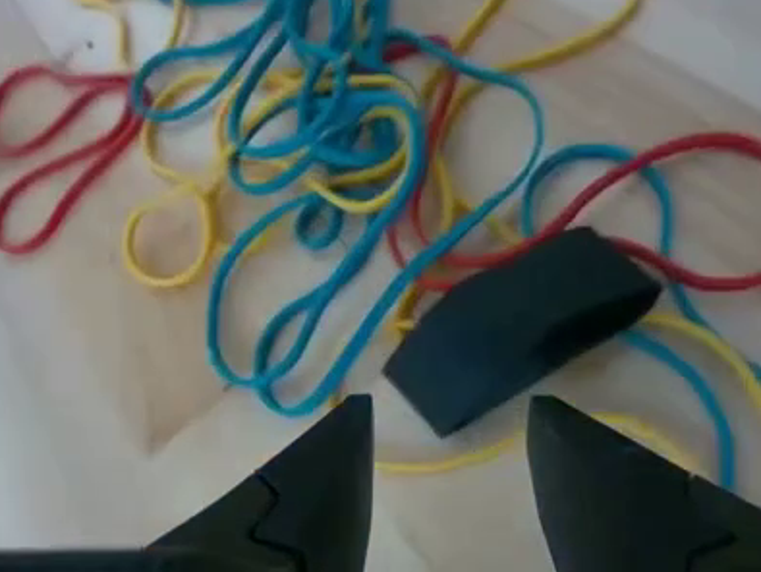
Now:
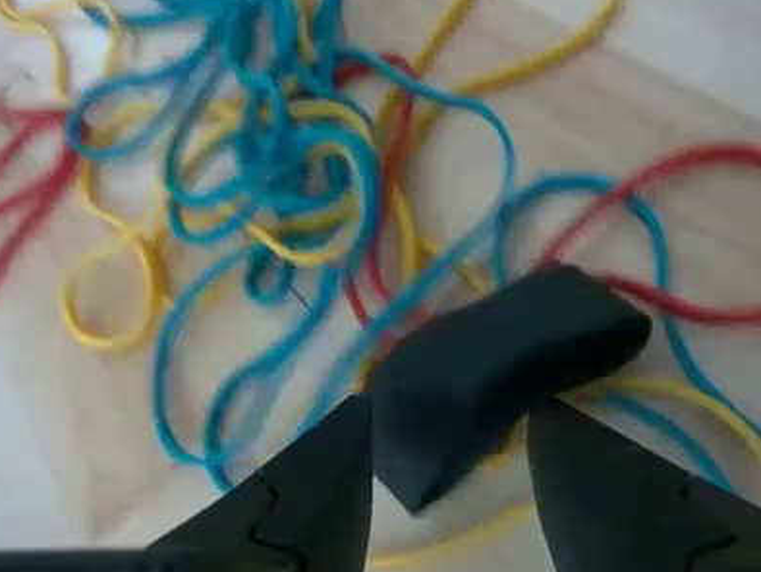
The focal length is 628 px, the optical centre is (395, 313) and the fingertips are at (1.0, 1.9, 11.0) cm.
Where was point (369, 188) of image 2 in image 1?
[416, 148]
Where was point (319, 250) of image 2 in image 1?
[368, 199]
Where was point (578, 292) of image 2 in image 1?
[596, 260]
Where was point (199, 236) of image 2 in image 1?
[256, 188]
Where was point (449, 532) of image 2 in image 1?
[481, 444]
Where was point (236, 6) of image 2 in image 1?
out of view
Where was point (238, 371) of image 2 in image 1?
[287, 309]
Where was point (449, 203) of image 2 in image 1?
[482, 166]
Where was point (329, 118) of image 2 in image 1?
[382, 87]
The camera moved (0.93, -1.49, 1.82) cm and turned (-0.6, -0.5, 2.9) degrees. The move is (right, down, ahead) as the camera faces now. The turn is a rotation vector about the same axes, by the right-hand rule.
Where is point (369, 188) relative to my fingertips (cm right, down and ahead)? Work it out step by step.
In image 1: (416, 148)
Lens distortion: small
Corrected for the turn = (416, 148) rotated by (0.6, 0.5, -2.9) degrees = (413, 140)
Parallax in y = 140 - 188 = -48 px
Pixels from centre = 140 - 313 = -173 px
Depth = (focal length · move down - pixels from centre · move ahead) / parallax = (628 · (-1.49) - (-173) · 1.82) / (-48) = (-935.72 - (-314.86)) / (-48) = -620.86 / (-48) = 12.9 cm
Right of the camera = (x - centre x) · depth / focal length = (369 - 395) · 12.9 / 628 = -0.5 cm
Down from the camera = (y - centre y) · depth / focal length = (188 - 313) · 12.9 / 628 = -2.6 cm
From the fingertips = (right, down, depth) - fingertips = (-0.5, -2.6, 12.9) - (1.0, 1.9, 11.0) = (-1.5, -4.5, 1.9) cm
Between the fingers? no
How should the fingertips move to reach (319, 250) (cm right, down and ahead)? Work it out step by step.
In image 1: (368, 199)
Lens distortion: small
Corrected for the turn = (368, 199) rotated by (0.6, 0.5, -2.9) degrees = (368, 194)
Parallax in y = 194 - 250 = -56 px
Pixels from centre = 194 - 313 = -119 px
Depth = (focal length · move down - pixels from centre · move ahead) / parallax = (628 · (-1.49) - (-119) · 1.82) / (-56) = (-935.72 - (-216.58)) / (-56) = -719.14 / (-56) = 12.8 cm
Right of the camera = (x - centre x) · depth / focal length = (319 - 395) · 12.8 / 628 = -1.5 cm
Down from the camera = (y - centre y) · depth / focal length = (250 - 313) · 12.8 / 628 = -1.3 cm
From the fingertips = (right, down, depth) - fingertips = (-1.5, -1.3, 12.8) - (1.0, 1.9, 11.0) = (-2.5, -3.2, 1.8) cm
Between the fingers? no
